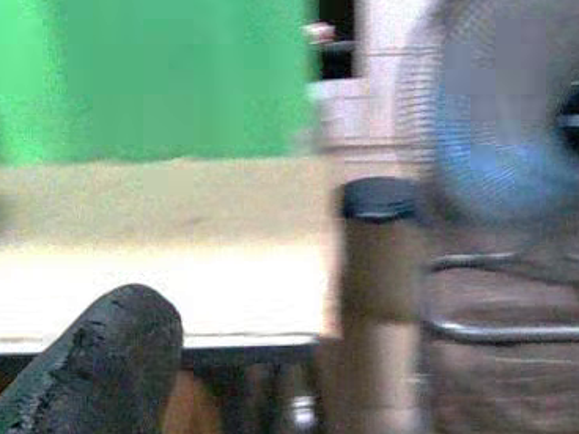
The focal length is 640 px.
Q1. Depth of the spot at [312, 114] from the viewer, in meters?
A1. Its depth is about 0.661 meters.

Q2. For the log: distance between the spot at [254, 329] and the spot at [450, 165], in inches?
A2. About 21.5 inches, straight-line.

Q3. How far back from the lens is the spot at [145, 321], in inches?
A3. I'd estimate 3.3 inches.

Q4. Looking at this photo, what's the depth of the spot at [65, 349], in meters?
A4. Somewhere near 0.078 meters.

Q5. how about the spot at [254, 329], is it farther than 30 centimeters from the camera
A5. Yes

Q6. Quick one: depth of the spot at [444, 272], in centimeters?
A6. Somewhere near 95.7 centimeters.

